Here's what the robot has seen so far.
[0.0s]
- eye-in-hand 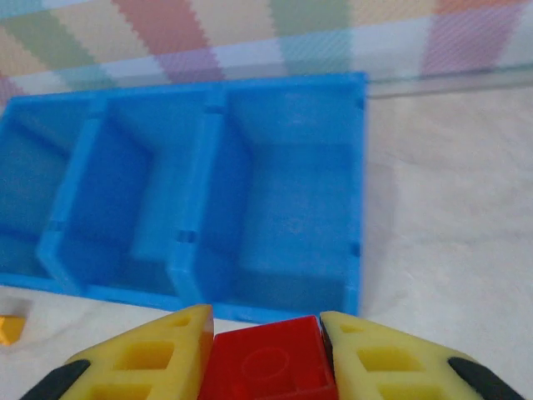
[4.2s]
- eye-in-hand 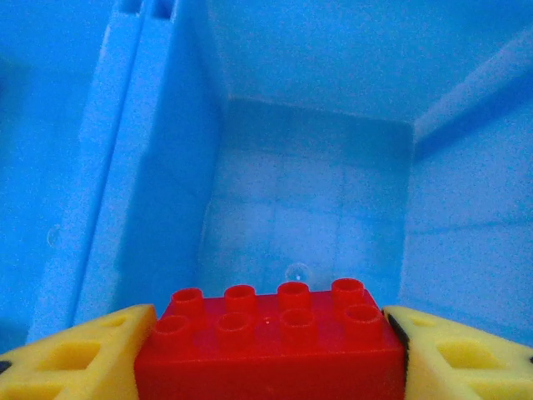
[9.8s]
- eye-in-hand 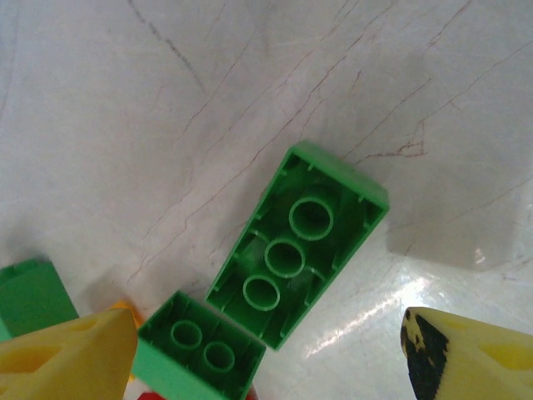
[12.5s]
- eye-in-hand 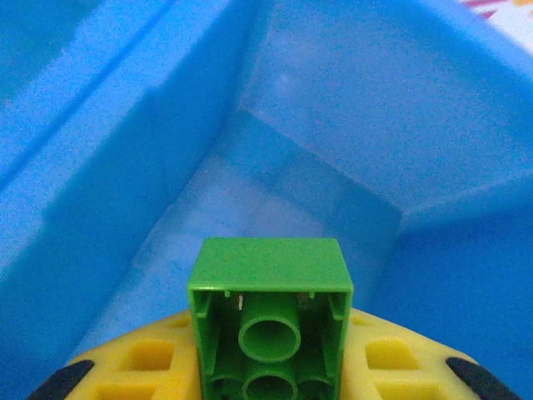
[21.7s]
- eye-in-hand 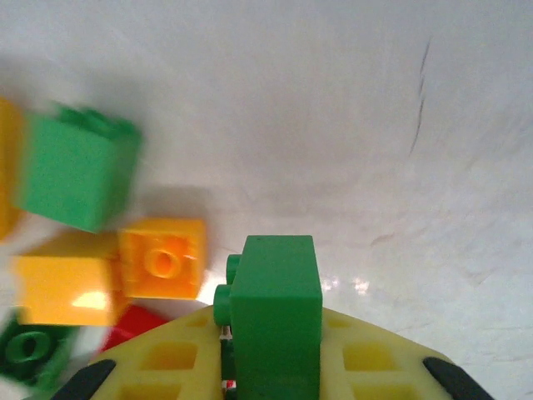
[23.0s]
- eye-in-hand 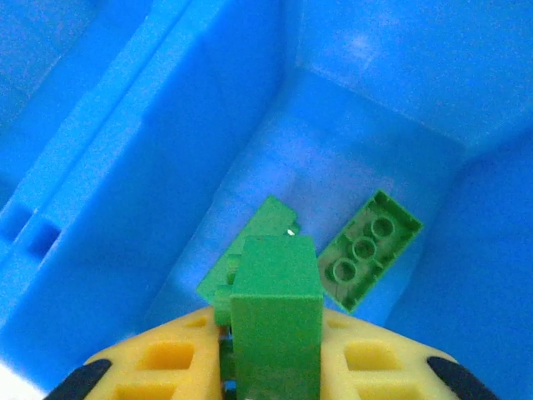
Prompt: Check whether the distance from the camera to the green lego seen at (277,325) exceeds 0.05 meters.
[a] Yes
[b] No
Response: [a]

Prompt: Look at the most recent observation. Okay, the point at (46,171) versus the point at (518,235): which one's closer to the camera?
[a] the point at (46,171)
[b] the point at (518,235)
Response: [a]

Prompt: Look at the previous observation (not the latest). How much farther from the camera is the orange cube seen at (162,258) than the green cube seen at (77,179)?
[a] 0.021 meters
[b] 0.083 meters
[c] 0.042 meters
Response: [a]

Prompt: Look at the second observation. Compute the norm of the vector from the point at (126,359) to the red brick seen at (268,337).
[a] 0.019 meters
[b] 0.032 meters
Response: [b]

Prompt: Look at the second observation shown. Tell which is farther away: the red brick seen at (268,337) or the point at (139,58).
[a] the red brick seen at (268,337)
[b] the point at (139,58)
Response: [b]

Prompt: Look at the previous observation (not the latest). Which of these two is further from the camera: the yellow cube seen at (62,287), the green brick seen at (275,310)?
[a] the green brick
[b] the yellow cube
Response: [b]

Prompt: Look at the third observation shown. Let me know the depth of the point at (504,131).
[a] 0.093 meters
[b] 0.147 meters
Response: [a]

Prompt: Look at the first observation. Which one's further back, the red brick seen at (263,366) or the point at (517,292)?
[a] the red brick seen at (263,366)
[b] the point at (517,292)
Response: [b]

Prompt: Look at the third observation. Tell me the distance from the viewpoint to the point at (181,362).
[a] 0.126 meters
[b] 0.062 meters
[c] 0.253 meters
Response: [a]

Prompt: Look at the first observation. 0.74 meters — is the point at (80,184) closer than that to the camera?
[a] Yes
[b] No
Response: [a]

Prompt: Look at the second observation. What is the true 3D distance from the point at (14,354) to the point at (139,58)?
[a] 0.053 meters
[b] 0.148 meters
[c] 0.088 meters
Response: [c]

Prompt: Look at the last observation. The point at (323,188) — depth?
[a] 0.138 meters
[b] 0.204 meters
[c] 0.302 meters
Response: [b]

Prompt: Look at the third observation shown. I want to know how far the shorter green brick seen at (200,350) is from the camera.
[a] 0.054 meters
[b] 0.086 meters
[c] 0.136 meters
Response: [c]

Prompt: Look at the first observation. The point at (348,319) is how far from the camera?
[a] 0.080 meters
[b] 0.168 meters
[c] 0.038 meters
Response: [a]

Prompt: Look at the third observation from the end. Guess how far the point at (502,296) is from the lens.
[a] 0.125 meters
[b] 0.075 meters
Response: [a]

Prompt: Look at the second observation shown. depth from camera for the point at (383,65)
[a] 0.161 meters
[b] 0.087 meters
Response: [a]

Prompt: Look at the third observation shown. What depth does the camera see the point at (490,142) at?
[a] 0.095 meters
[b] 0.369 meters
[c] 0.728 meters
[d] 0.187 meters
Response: [a]

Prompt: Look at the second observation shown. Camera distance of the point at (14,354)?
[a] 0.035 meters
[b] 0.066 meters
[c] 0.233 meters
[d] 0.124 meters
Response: [b]

